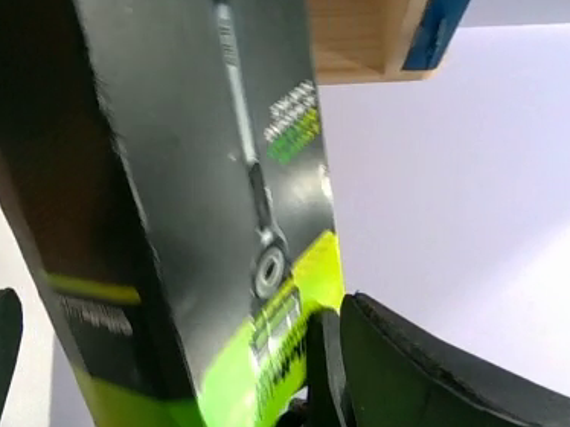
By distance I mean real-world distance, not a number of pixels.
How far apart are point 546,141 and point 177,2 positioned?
946 mm

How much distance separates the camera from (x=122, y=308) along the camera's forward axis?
15.1cm

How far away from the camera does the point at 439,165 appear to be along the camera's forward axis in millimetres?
955

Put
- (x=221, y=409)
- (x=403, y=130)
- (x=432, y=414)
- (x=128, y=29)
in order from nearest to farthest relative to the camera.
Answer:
(x=432, y=414), (x=128, y=29), (x=221, y=409), (x=403, y=130)

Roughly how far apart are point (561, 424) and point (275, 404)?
139 mm

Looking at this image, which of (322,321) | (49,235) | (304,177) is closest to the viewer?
(49,235)

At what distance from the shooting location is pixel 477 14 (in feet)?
3.288

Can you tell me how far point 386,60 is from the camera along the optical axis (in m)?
0.597

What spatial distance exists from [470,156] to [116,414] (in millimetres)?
863

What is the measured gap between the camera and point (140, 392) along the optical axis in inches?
6.65

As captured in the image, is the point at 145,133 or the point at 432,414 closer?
the point at 432,414

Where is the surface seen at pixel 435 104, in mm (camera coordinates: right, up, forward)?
(231, 170, 984)

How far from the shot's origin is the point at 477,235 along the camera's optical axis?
3.046 feet

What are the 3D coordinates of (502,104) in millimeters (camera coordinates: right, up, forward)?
(335, 169, 992)

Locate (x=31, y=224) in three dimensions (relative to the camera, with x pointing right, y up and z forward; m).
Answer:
(-0.066, -0.003, 0.148)

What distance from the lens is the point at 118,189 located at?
13.0 centimetres

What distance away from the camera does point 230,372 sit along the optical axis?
17.5cm

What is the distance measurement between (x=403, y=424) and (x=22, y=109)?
0.102m

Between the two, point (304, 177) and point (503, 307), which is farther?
point (503, 307)

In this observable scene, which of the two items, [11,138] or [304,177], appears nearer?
[11,138]

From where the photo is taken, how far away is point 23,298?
68.4 centimetres

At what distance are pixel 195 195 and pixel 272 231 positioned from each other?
0.041 metres

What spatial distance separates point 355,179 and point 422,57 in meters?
0.364
